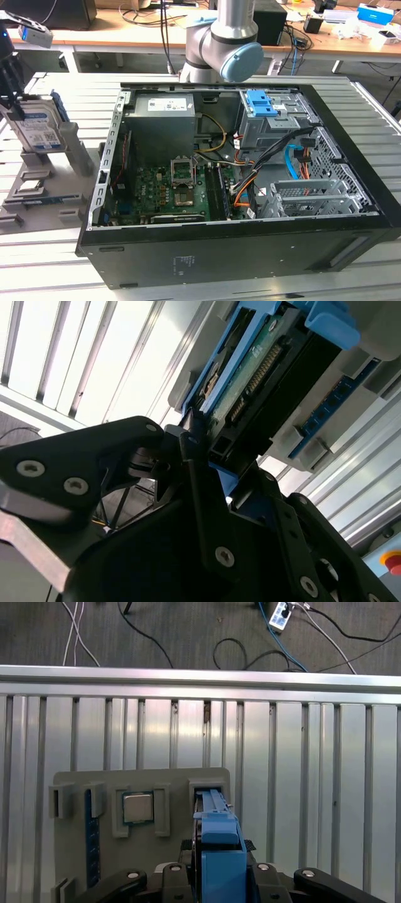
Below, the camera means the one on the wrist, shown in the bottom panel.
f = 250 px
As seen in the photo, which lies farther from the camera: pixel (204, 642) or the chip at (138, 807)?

pixel (204, 642)

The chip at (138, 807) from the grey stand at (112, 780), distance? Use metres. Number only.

0.044

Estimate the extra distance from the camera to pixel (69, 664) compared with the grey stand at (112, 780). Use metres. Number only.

0.862

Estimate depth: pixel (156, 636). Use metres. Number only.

1.155

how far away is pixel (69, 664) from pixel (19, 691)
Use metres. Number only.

0.999

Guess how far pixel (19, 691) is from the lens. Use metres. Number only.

0.299

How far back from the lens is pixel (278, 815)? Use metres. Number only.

0.302

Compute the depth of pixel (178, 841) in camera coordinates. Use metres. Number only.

0.289

